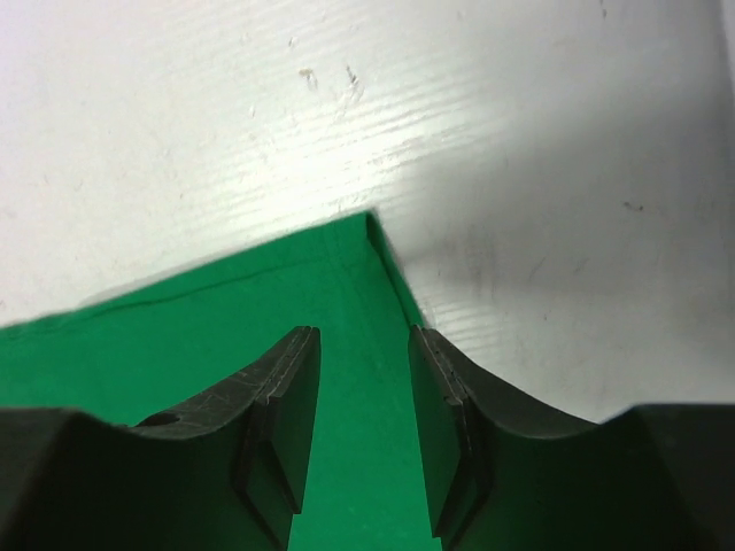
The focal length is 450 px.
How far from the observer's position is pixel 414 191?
16.4 cm

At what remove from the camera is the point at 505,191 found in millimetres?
155

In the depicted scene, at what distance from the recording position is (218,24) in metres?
0.16

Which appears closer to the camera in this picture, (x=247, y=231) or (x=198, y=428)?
(x=198, y=428)

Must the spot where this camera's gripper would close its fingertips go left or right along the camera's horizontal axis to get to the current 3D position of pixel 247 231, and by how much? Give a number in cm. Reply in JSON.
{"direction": "left", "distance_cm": 4.6}

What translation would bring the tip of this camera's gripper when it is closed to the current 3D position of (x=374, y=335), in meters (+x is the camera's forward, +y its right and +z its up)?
(0.037, 0.007, -0.007)

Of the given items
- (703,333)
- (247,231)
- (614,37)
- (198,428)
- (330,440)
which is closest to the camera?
(198,428)

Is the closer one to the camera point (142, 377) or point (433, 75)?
point (433, 75)

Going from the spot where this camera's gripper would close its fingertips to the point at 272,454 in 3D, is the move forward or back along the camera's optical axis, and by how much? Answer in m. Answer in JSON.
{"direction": "back", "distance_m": 0.058}

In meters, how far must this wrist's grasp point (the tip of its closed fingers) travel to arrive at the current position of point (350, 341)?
0.04

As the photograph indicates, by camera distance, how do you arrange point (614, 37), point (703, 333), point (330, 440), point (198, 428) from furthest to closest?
point (330, 440), point (703, 333), point (614, 37), point (198, 428)

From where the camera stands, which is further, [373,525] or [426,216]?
[373,525]

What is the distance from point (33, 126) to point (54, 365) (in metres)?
0.13

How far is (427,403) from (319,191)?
9.5 cm

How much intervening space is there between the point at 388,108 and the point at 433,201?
0.118 feet

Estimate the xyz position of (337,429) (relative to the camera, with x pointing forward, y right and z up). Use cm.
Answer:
(20.8, -1.3, -7.2)

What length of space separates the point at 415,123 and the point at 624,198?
7.3 cm

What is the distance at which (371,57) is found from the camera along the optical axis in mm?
152

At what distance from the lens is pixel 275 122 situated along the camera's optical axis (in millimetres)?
169

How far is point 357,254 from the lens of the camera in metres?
0.18

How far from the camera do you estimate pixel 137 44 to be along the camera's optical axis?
173mm

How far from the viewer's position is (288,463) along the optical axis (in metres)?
0.11

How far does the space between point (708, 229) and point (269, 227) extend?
15.4 cm

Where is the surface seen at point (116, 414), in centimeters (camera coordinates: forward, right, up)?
(24.6, -13.6, -7.7)

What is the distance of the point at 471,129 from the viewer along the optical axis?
0.498ft

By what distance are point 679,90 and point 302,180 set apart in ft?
0.41

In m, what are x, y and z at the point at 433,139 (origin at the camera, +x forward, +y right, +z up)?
(0.156, 0.024, 0.046)
